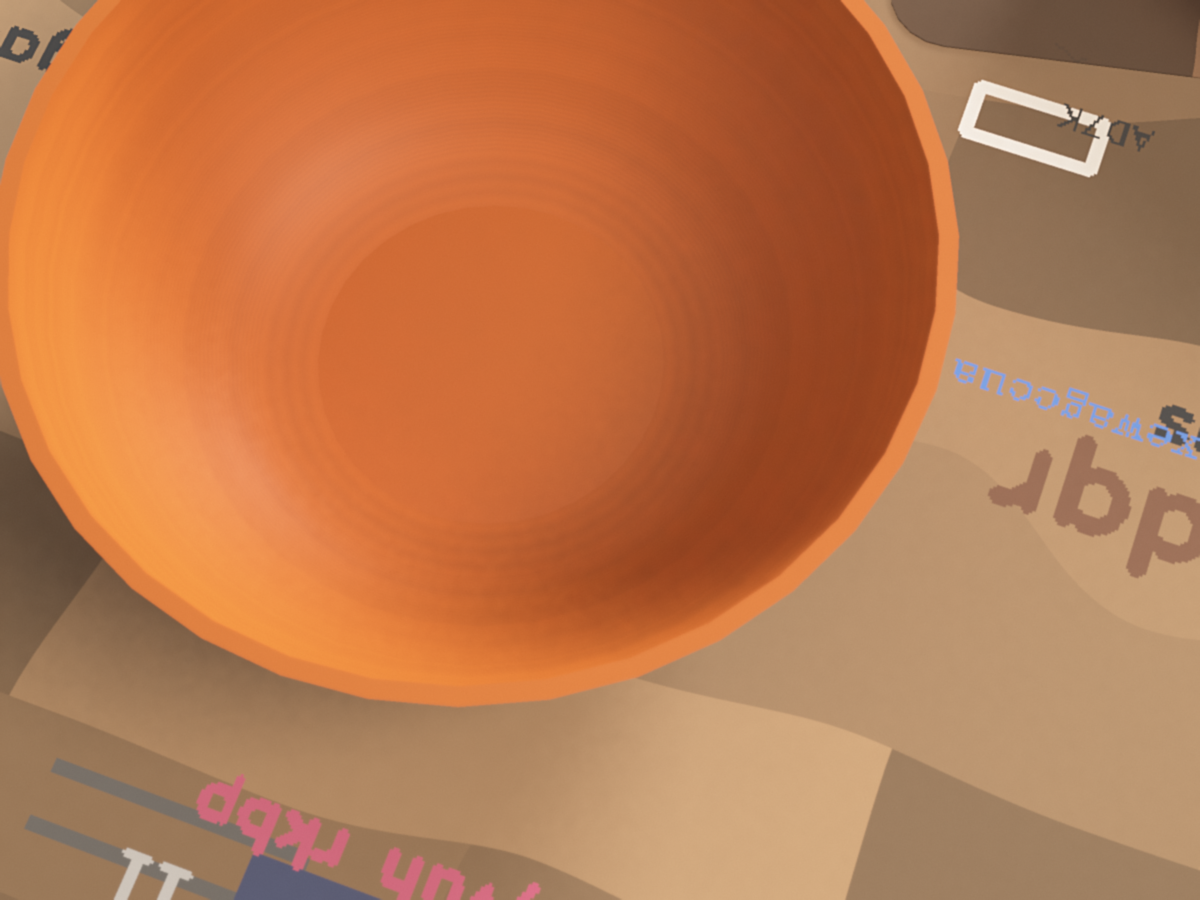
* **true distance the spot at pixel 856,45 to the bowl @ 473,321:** 82 mm.
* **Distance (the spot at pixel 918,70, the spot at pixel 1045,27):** 25 mm.
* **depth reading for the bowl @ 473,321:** 401 mm.
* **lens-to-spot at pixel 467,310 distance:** 402 mm.
